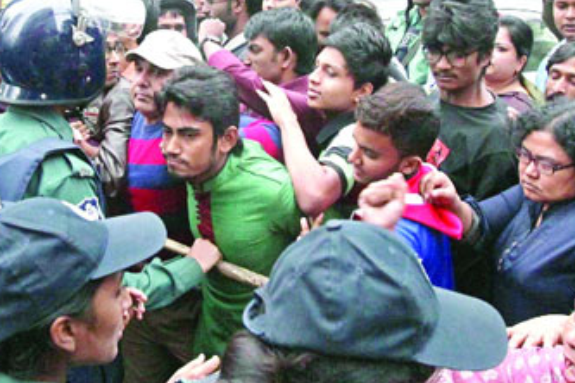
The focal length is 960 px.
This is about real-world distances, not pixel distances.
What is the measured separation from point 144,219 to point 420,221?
1.01m

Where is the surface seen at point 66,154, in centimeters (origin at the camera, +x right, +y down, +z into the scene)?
(-70, -12, 303)

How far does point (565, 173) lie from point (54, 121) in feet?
5.54

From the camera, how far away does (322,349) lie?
1.49 metres

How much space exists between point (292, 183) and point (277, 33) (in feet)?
3.98

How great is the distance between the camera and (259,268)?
3.30m

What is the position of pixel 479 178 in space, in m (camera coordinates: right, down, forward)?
(0.72, -0.05, 3.63)

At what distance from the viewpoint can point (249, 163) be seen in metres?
3.35

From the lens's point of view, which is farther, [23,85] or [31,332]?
[23,85]

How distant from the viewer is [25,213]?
71.7 inches

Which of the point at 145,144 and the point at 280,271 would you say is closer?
the point at 280,271

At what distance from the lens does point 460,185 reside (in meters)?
3.63

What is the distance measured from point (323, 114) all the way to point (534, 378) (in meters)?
1.91

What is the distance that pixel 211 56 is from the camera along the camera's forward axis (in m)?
4.17

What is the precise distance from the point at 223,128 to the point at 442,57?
1.03 m

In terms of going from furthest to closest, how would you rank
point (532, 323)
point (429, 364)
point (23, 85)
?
point (23, 85) > point (532, 323) > point (429, 364)

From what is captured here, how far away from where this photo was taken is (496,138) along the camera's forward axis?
12.0 ft

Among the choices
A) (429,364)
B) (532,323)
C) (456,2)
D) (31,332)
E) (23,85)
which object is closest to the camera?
(429,364)

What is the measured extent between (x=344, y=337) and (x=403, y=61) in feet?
16.4

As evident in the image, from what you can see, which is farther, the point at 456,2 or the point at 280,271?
the point at 456,2

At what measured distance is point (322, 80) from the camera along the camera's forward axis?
150 inches

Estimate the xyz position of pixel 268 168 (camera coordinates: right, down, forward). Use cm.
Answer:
(-7, -8, 336)

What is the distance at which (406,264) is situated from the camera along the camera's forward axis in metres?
1.55
